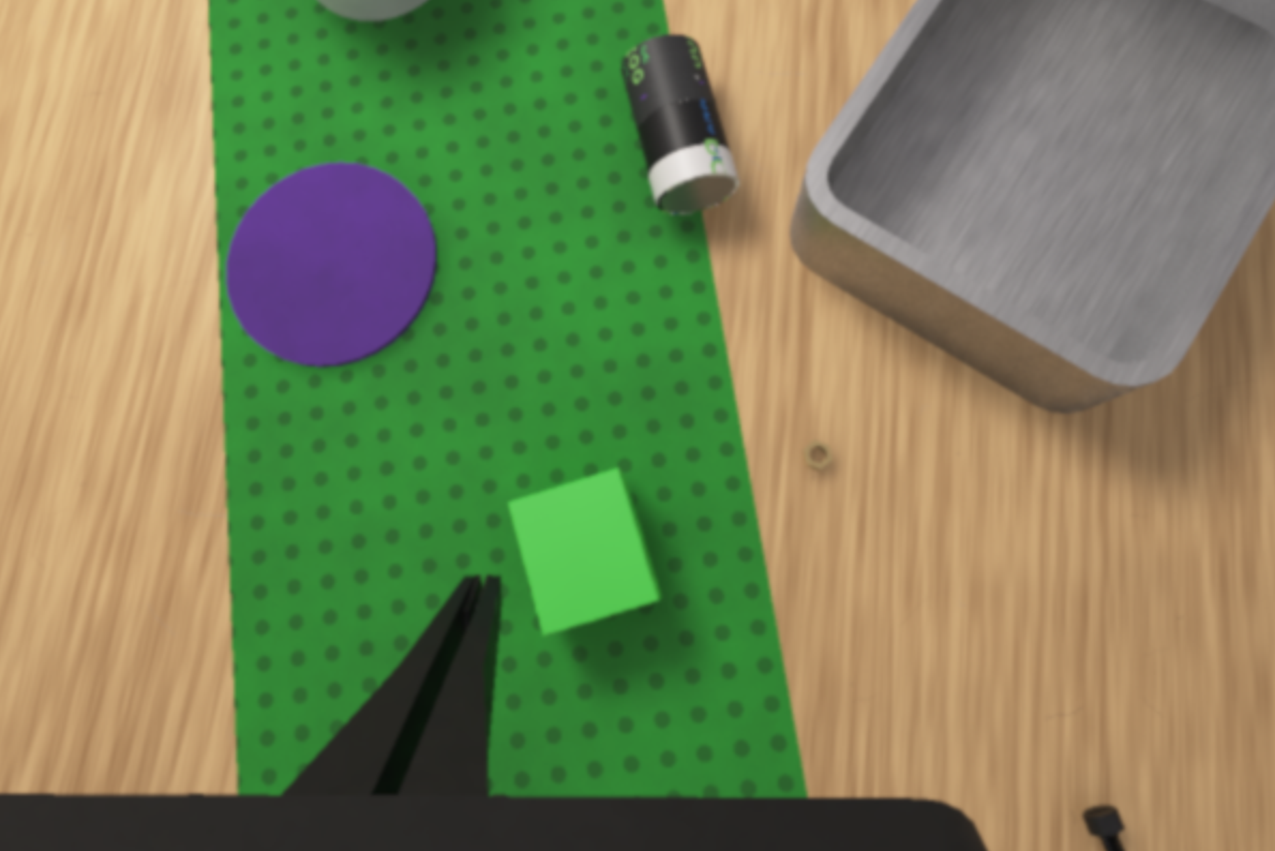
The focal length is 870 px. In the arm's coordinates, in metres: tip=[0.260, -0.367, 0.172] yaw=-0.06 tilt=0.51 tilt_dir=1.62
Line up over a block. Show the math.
Block: at (583, 551)
Where the gripper would land: (557, 580)
Offset right in the image ≈ 0.008 m
Offset up in the image ≈ 0.010 m
Image right, in the arm's axes = (cos(yaw), sin(yaw)) = (cos(-0.06), sin(-0.06)) = (0.998, -0.060)
Image up, in the arm's axes = (-sin(yaw), cos(yaw)) = (0.060, 0.998)
Move = offset right · image right + offset up · image up = 0.008 · (0.998, -0.060) + 0.010 · (0.060, 0.998) = (0.009, 0.010) m
New position = tip + move = (0.260, -0.367) + (0.009, 0.010) = (0.269, -0.357) m
Distance to move = √(0.009² + 0.010²) = 0.013 m
Lined up before the move (within 0.02 m)? 0.013 < 0.02, so yes
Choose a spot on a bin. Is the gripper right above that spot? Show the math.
Bin: at (1074, 125)
Where the gripper would land: (557, 580)
Offset right in the image ≈ 0.200 m
Offset up in the image ≈ 0.175 m
Image right, in the arm's axes = (cos(yaw), sin(yaw)) = (cos(-0.06), sin(-0.06)) = (0.998, -0.060)
Image up, in the arm's axes = (-sin(yaw), cos(yaw)) = (0.060, 0.998)
Move = offset right · image right + offset up · image up = 0.200 · (0.998, -0.060) + 0.175 · (0.060, 0.998) = (0.210, 0.163) m
New position = tip + move = (0.260, -0.367) + (0.210, 0.163) = (0.470, -0.204) m
Distance to move = √(0.210² + 0.163²) = 0.266 m
Lined up (within 0.02 m)? 0.266 ≥ 0.02, so no
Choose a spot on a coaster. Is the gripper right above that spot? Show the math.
Coaster: at (331, 264)
Where the gripper would land: (557, 580)
Offset right in the image ≈ -0.100 m
Offset up in the image ≈ 0.125 m
Image right, in the arm's axes = (cos(yaw), sin(yaw)) = (cos(-0.06), sin(-0.06)) = (0.998, -0.060)
Image up, in the arm's axes = (-sin(yaw), cos(yaw)) = (0.060, 0.998)
Move = offset right · image right + offset up · image up = -0.100 · (0.998, -0.060) + 0.125 · (0.060, 0.998) = (-0.092, 0.131) m
New position = tip + move = (0.260, -0.367) + (-0.092, 0.131) = (0.168, -0.236) m
Distance to move = √((-0.092)² + 0.131²) = 0.160 m
Lined up (within 0.02 m)? 0.160 ≥ 0.02, so no
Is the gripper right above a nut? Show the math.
Nut: at (806, 455)
Where the gripper would land: (557, 580)
Offset right in the image ≈ 0.088 m
Offset up in the image ≈ 0.044 m
Image right, in the arm's axes = (cos(yaw), sin(yaw)) = (cos(-0.06), sin(-0.06)) = (0.998, -0.060)
Image up, in the arm's axes = (-sin(yaw), cos(yaw)) = (0.060, 0.998)
Move = offset right · image right + offset up · image up = 0.088 · (0.998, -0.060) + 0.044 · (0.060, 0.998) = (0.090, 0.039) m
New position = tip + move = (0.260, -0.367) + (0.090, 0.039) = (0.350, -0.328) m
Distance to move = √(0.090² + 0.039²) = 0.098 m
Lined up (within 0.02 m)? 0.098 ≥ 0.02, so no
